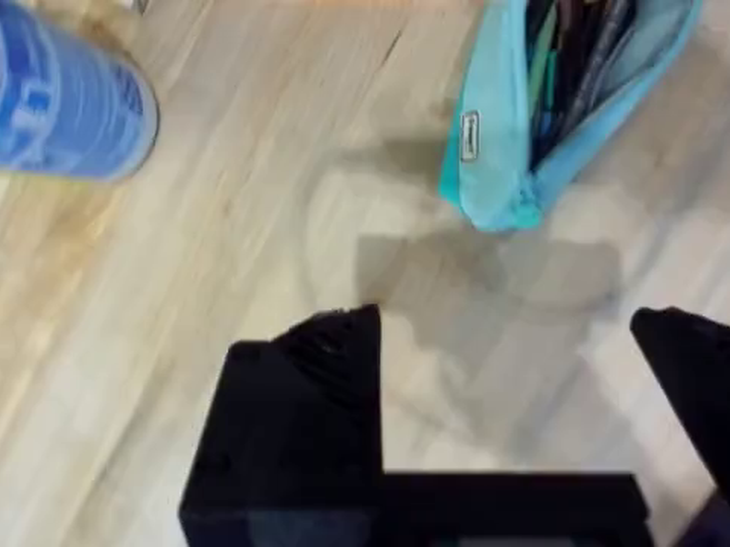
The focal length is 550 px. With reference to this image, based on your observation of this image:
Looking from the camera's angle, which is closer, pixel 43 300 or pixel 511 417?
pixel 511 417

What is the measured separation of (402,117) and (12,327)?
371 mm

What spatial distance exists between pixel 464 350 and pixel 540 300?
69 millimetres

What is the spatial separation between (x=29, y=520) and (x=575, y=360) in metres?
0.487

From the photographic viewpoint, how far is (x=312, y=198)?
43.3 centimetres

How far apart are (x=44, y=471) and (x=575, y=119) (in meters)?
0.513

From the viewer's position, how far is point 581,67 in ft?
1.175

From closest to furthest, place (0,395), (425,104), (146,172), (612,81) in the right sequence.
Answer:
(612,81) < (425,104) < (146,172) < (0,395)

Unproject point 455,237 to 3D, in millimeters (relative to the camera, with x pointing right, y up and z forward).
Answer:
(69, 27, 420)

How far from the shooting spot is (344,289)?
436 mm

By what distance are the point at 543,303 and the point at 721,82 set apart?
19.7cm

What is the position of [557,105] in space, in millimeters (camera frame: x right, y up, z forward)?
(126, 110, 360)

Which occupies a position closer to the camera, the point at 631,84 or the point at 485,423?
the point at 631,84

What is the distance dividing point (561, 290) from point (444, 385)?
115 mm

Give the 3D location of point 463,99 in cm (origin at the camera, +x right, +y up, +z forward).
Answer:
(6.7, 11.8, 37.5)

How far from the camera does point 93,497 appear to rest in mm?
484

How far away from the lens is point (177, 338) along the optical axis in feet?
1.508

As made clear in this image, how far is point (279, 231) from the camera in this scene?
43.9 centimetres

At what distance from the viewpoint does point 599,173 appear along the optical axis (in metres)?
0.401

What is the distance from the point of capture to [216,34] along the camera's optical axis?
16.98 inches

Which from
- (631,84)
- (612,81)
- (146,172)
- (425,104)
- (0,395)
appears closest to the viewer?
(631,84)

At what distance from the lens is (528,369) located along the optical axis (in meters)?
0.421

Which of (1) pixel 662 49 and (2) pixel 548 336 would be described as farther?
(2) pixel 548 336
